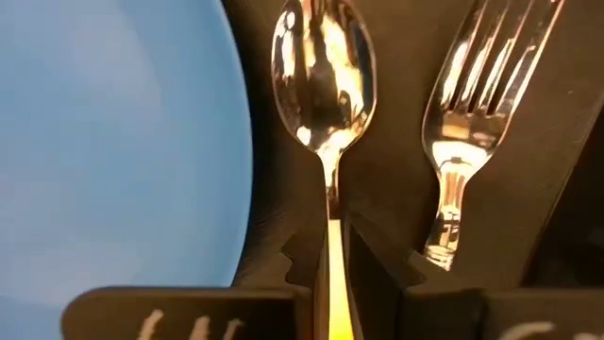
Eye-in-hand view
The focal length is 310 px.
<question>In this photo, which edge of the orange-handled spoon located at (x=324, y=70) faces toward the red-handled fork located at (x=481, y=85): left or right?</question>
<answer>Right</answer>
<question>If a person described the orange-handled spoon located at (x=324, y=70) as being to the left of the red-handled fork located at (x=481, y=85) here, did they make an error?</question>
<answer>No</answer>
